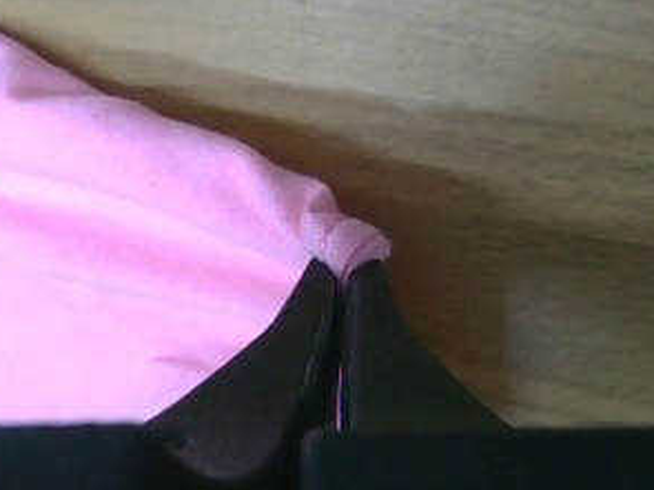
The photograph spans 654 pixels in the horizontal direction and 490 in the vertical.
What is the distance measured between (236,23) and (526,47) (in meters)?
0.058

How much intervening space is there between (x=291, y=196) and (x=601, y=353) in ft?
0.213

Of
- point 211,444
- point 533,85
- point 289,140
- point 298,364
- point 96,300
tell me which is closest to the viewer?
point 211,444

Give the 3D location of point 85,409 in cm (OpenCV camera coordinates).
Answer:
(-5.6, 3.8, 21.1)

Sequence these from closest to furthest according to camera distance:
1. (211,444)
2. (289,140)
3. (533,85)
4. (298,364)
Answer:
(211,444), (298,364), (533,85), (289,140)

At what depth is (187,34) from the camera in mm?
177

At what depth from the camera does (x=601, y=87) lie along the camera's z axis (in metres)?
0.145

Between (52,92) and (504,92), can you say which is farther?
(52,92)

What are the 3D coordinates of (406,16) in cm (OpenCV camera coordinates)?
(1.4, -4.1, 15.5)

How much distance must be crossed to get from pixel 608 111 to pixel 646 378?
0.165ft

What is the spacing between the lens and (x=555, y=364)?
0.167 m

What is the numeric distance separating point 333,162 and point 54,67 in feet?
0.224

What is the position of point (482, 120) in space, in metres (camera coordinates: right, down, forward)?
(0.028, -0.022, 0.156)

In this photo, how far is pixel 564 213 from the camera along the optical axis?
6.14 inches

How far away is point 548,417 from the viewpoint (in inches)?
6.77

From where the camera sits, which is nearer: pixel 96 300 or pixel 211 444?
pixel 211 444

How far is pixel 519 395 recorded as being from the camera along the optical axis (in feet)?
0.567

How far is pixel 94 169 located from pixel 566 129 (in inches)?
3.81

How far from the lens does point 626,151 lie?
0.147 metres

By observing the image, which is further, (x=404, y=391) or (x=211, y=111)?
(x=211, y=111)

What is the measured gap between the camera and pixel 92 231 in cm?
19.0

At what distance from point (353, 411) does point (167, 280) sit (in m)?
0.108

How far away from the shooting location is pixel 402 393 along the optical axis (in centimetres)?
9.0
